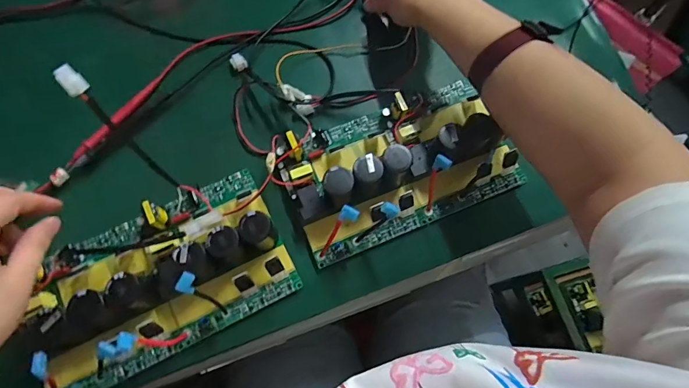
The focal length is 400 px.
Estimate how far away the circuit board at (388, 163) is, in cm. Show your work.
Endpoints: (293, 207), (494, 122)
Physical span ≈ 22.4 cm
Apparent span = √((494 − 293)² + (207 − 122)²) = 218 px
Distance = focal length × physical span / apparent span = 400 × 22.4 / 218 = 41.1 cm
